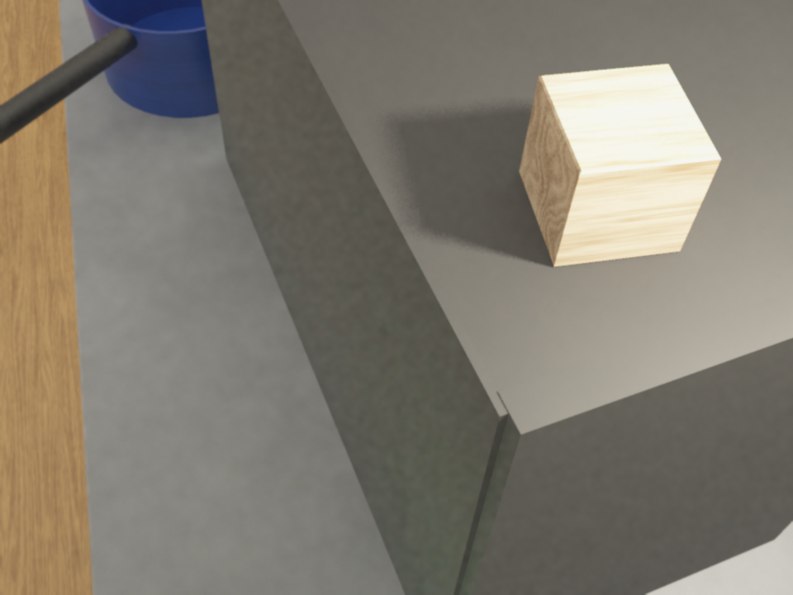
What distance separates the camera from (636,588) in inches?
22.08

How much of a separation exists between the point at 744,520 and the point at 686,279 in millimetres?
246

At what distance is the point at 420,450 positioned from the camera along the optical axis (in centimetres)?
42.9

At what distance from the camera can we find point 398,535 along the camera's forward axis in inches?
21.38

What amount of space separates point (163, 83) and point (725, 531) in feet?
1.903

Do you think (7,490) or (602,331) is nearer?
(602,331)

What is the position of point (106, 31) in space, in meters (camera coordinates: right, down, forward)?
(-0.248, -0.227, 0.778)

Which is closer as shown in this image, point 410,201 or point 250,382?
point 410,201

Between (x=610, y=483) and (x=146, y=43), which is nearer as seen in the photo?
(x=610, y=483)

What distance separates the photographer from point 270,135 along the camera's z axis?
56.7cm

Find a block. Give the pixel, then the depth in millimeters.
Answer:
(614, 164), 311 millimeters

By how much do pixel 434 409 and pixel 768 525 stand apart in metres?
0.297

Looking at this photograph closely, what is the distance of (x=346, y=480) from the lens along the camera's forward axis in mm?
625

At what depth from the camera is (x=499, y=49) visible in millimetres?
427

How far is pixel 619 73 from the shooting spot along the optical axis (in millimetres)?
340

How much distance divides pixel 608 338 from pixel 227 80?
1.412 feet

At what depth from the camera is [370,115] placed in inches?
15.59

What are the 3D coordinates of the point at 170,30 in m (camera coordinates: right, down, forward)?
(-0.224, -0.265, 0.904)
